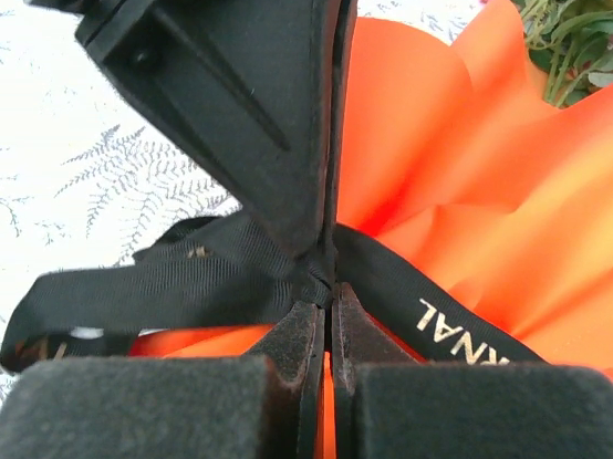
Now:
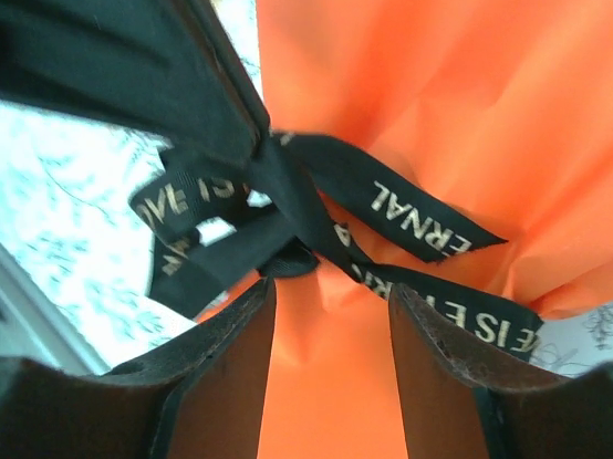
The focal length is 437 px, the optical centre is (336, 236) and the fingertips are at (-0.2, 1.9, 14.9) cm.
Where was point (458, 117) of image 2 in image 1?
[472, 226]
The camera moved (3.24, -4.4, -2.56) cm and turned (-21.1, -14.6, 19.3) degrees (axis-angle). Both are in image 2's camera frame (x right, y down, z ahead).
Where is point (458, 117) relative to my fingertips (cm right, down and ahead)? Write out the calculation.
Same point in image 1: (472, 226)
Lens distortion: small
With the camera's turn undone = (472, 226) rotated by (21.1, 14.6, -19.3) degrees = (585, -35)
Parallax in y = -35 - 117 = -152 px
Pixels from centre = -35 - 236 = -271 px
Depth = (focal length · move down - pixels from centre · move ahead) / parallax = (437 · (-4.4) - (-271) · (-2.56)) / (-152) = (-1922.8 - 693.76) / (-152) = -2616.56 / (-152) = 17.2 cm
Right of the camera = (x - centre x) · depth / focal length = (458 - 336) · 17.2 / 437 = 4.8 cm
Down from the camera = (y - centre y) · depth / focal length = (117 - 236) · 17.2 / 437 = -4.7 cm
Offset = (right, down, depth) - fingertips = (4.8, -4.7, 17.2) - (-0.2, 1.9, 14.9) = (5.0, -6.6, 2.3) cm
Between the fingers? no
